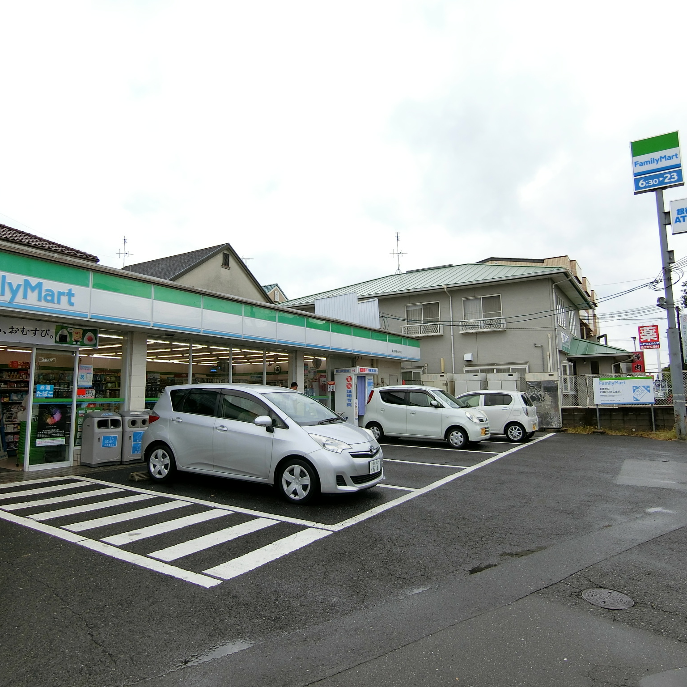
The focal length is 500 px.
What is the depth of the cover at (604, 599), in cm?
365.9
